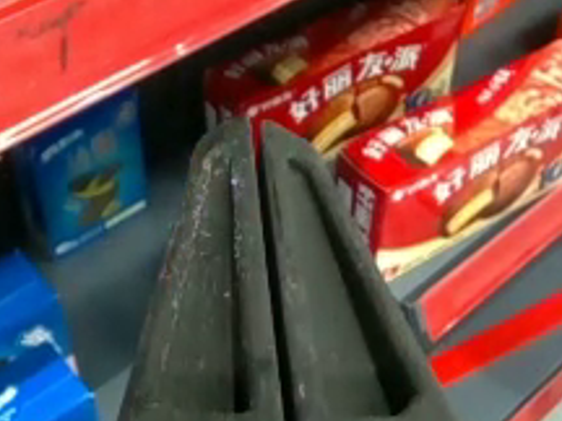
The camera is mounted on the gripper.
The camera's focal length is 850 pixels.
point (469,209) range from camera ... 0.65 meters
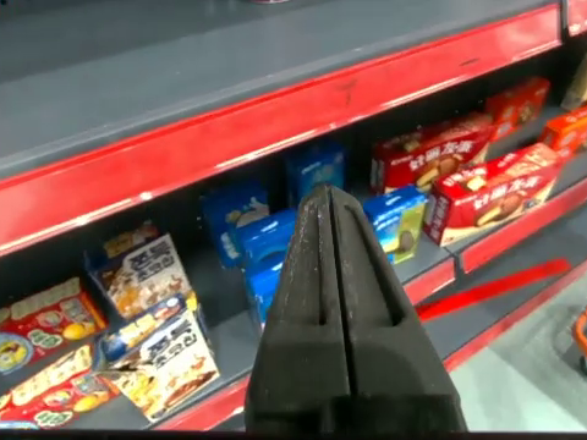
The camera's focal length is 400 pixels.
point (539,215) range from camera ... 0.72 meters
